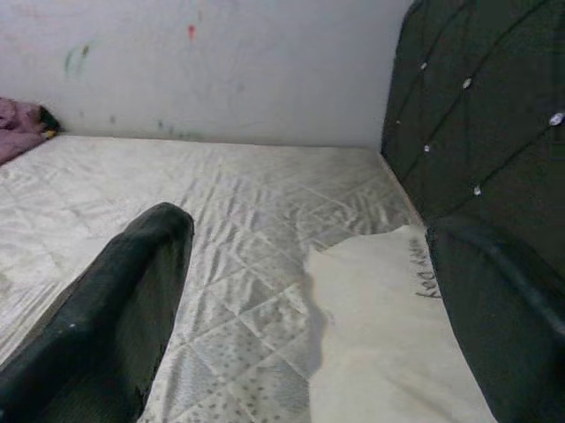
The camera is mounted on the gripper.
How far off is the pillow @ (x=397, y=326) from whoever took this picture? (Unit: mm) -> The pillow @ (x=397, y=326) sits about 408 mm away.
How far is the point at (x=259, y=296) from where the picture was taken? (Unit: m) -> Around 0.675 m.
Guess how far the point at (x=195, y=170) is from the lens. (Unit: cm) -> About 114.3 cm from the camera.
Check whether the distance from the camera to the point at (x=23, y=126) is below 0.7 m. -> no
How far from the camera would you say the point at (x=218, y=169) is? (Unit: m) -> Looks like 1.157 m.
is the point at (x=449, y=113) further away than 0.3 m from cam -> yes
